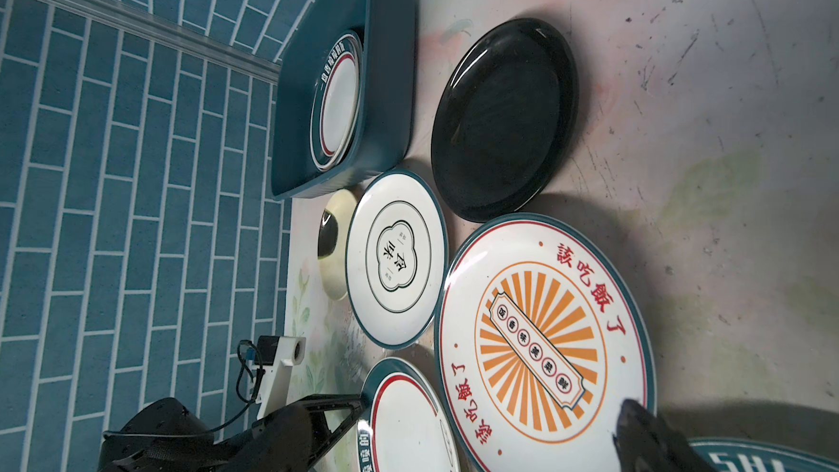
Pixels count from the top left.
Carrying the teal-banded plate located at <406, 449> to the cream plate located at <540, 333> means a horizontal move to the right in the frame.
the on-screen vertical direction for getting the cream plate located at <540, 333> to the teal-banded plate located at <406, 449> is down
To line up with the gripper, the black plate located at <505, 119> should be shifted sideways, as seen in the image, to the left.
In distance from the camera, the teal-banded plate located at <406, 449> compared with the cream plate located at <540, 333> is farther.
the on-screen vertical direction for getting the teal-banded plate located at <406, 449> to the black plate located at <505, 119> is up
